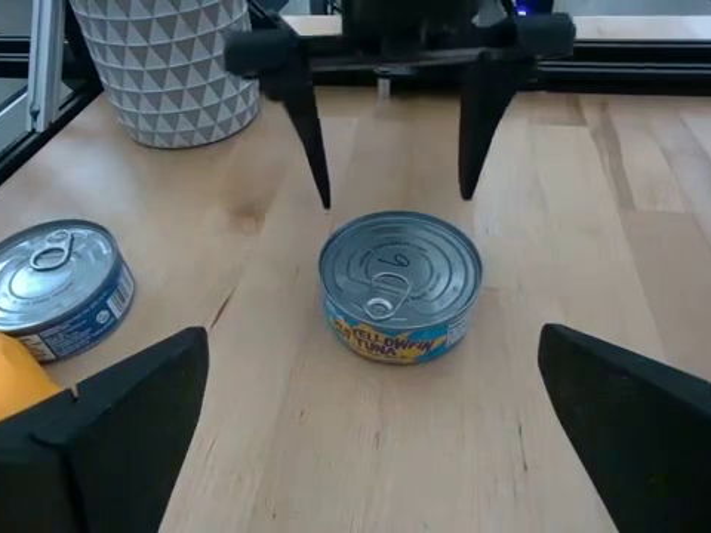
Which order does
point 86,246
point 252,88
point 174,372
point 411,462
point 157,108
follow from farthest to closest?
1. point 252,88
2. point 157,108
3. point 86,246
4. point 411,462
5. point 174,372

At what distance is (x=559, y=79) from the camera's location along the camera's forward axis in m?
0.440

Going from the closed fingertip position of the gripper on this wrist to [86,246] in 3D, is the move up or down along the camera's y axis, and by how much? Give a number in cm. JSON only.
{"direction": "up", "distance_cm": 3.0}

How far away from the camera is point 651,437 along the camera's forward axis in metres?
0.077

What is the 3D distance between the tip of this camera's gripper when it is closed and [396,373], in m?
0.143

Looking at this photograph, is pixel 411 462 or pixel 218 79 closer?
pixel 411 462

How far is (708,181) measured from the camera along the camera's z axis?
347 millimetres

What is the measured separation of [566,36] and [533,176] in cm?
12.5

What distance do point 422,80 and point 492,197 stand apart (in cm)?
16.0

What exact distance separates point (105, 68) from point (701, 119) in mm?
478

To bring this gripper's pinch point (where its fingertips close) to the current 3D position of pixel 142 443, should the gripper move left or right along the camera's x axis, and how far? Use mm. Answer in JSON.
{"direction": "left", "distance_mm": 40}

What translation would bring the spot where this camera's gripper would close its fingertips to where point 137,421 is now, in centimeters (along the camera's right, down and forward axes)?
(-4.0, 0.6, -3.6)

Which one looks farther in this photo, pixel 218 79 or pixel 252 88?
pixel 252 88

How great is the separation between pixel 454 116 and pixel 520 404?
274 mm

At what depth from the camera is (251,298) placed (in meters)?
0.285

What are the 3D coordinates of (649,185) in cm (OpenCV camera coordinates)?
(20.6, -5.7, 34.6)

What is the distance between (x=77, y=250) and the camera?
0.276 metres

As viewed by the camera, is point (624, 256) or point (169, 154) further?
point (169, 154)

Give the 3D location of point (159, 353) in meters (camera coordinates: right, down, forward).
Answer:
(-0.036, 0.016, 0.088)

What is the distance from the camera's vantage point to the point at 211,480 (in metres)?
0.211

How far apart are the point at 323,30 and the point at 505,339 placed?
1.420ft

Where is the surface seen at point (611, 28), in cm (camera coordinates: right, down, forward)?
(26.7, -24.9, 51.2)

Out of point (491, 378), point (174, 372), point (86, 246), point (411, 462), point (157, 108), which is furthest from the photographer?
point (157, 108)

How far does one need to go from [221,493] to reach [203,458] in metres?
0.019

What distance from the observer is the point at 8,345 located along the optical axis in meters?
0.210

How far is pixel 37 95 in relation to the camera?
440mm

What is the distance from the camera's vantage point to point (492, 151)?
38.3 centimetres
